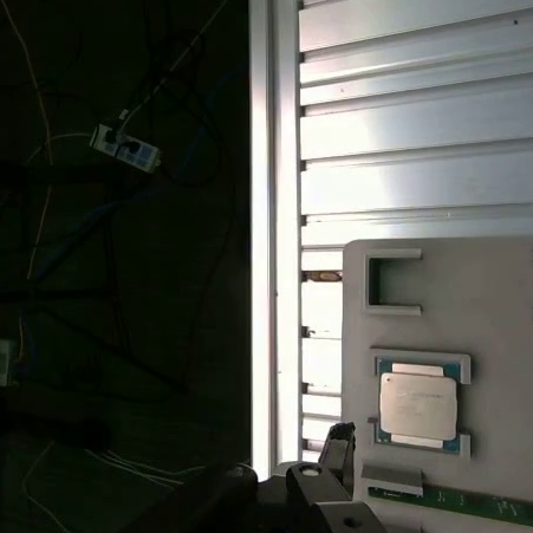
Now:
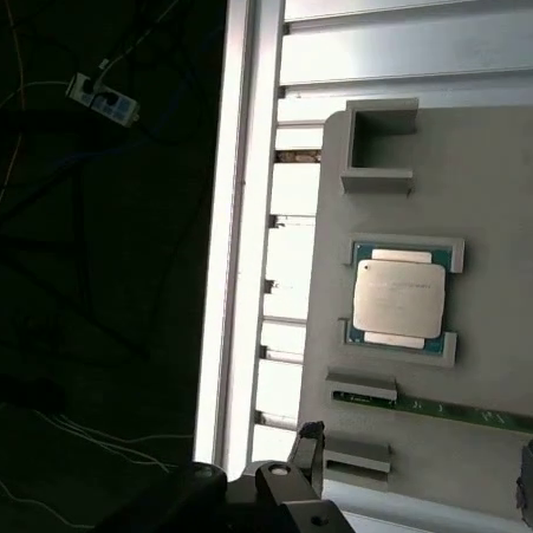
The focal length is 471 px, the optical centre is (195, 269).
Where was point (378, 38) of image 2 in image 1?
[387, 174]
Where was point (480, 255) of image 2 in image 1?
[486, 366]
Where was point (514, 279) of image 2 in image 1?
[518, 386]
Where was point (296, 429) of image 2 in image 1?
hidden
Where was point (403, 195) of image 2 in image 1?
[416, 313]
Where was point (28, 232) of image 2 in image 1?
[64, 277]
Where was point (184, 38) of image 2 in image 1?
[199, 84]
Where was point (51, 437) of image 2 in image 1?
[99, 473]
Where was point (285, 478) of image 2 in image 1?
on the gripper
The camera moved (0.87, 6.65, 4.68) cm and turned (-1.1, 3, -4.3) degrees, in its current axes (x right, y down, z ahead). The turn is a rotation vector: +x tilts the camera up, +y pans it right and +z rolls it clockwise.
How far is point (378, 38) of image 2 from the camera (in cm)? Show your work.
Match in image 1: (387, 174)
Lens distortion: small
With the camera's turn undone = (387, 174) rotated by (1.1, -3, 4.3) degrees = (366, 180)
Shift in y = 180 − 38 = 142 px
Pixels from centre = 180 − 269 = -89 px
Depth = (focal length × move down − pixels from centre × move ahead) ÷ shift = (471 × 6.65 − (-89) × 4.68) ÷ 142 = (3132.15 − (-416.52)) ÷ 142 = 3548.67 ÷ 142 = 25.0 cm
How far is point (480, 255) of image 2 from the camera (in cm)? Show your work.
Match in image 1: (486, 366)
Lens distortion: small
With the camera's turn undone = (486, 366) rotated by (1.1, -3, 4.3) degrees = (445, 374)
Shift in y = 374 − 255 = 119 px
Pixels from centre = 374 − 269 = 105 px
Depth = (focal length × move down − pixels from centre × move ahead) ÷ shift = (471 × 6.65 − 105 × 4.68) ÷ 119 = (3132.15 − 491.4) ÷ 119 = 2640.75 ÷ 119 = 22.2 cm
